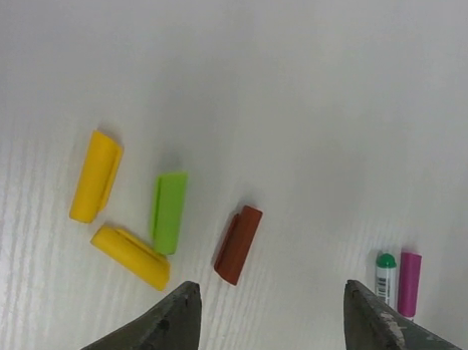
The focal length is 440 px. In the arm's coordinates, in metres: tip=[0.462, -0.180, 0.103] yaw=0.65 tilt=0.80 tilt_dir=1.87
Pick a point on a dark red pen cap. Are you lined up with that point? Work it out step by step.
Dark red pen cap: at (242, 230)
Spot straight below the gripper: (218, 249)
Error right in the picture ~ 0.012 m
Error up in the picture ~ 0.011 m
Picture right, in the arm's axes = (cos(yaw), sin(yaw)) = (cos(0.65), sin(0.65)) = (0.796, 0.605)
Picture up, in the arm's axes = (-sin(yaw), cos(yaw)) = (-0.605, 0.796)
Move = error right * picture right + error up * picture up = 0.012 * (0.796, 0.605) + 0.011 * (-0.605, 0.796) = (0.003, 0.016) m
New position = tip + move = (0.462, -0.180) + (0.003, 0.016) = (0.465, -0.164) m
Length of the move = sqrt(0.003**2 + 0.016**2) = 0.016 m
Lined up (within 0.02 m)? 0.016 < 0.02, so yes
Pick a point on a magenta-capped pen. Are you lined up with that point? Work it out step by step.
Magenta-capped pen: at (410, 259)
Spot straight below the gripper: (218, 249)
Error right in the picture ~ 0.119 m
Error up in the picture ~ -0.012 m
Picture right, in the arm's axes = (cos(yaw), sin(yaw)) = (cos(0.65), sin(0.65)) = (0.796, 0.605)
Picture up, in the arm's axes = (-sin(yaw), cos(yaw)) = (-0.605, 0.796)
Move = error right * picture right + error up * picture up = 0.119 * (0.796, 0.605) + (-0.012) * (-0.605, 0.796) = (0.102, 0.062) m
New position = tip + move = (0.462, -0.180) + (0.102, 0.062) = (0.564, -0.118) m
Length of the move = sqrt(0.102**2 + 0.062**2) = 0.119 m
Lined up (within 0.02 m)? 0.119 >= 0.02, so no
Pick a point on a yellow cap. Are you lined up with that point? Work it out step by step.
Yellow cap: at (96, 179)
Spot straight below the gripper: (218, 249)
Error right in the picture ~ -0.057 m
Error up in the picture ~ 0.039 m
Picture right, in the arm's axes = (cos(yaw), sin(yaw)) = (cos(0.65), sin(0.65)) = (0.796, 0.605)
Picture up, in the arm's axes = (-sin(yaw), cos(yaw)) = (-0.605, 0.796)
Move = error right * picture right + error up * picture up = -0.057 * (0.796, 0.605) + 0.039 * (-0.605, 0.796) = (-0.069, -0.003) m
New position = tip + move = (0.462, -0.180) + (-0.069, -0.003) = (0.393, -0.183) m
Length of the move = sqrt((-0.069)**2 + (-0.003)**2) = 0.069 m
Lined up (within 0.02 m)? 0.069 >= 0.02, so no
